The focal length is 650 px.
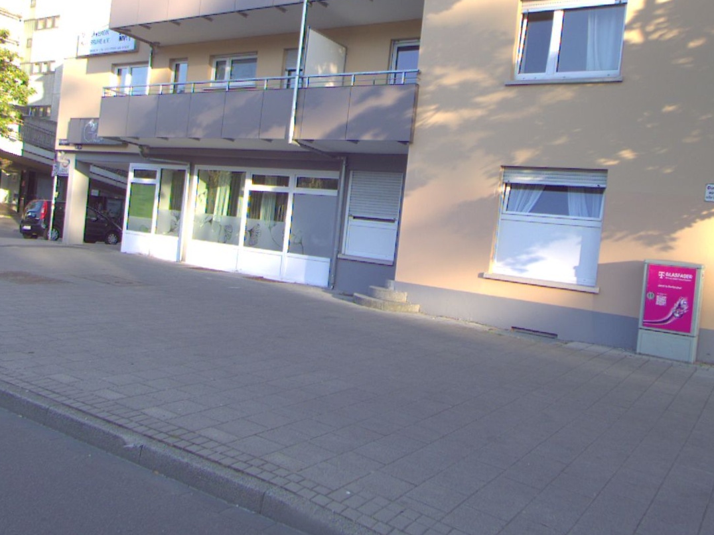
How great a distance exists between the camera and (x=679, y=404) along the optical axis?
683 cm

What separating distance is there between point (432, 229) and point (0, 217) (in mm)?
37604

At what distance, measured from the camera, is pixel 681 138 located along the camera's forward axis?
9508mm

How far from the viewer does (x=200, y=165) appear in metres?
17.6

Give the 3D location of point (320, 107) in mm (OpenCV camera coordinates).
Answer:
(-738, -3112, 13084)

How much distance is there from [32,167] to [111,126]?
95.9ft

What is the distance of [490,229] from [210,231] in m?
8.74

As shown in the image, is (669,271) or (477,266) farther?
(477,266)

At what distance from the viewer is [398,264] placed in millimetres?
13809

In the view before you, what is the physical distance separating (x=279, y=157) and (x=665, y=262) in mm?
9310

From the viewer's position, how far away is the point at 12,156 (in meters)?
38.9

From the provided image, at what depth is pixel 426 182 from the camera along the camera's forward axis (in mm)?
11881

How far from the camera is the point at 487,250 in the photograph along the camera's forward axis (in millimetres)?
11205

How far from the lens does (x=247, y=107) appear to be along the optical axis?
559 inches

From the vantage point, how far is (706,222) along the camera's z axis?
30.5 ft

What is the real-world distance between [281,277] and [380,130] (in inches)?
200

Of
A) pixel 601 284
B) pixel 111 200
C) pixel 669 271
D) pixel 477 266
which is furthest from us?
pixel 111 200

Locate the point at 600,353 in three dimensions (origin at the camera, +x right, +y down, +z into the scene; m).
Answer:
(3.51, 1.19, 9.44)

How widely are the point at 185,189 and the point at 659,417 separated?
46.8 feet

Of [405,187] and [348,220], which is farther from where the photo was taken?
[348,220]

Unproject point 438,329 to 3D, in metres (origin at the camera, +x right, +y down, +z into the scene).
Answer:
(1.26, 0.92, 10.21)

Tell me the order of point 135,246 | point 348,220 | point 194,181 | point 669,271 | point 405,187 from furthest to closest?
point 135,246 > point 194,181 > point 348,220 > point 405,187 > point 669,271

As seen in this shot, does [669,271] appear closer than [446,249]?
Yes
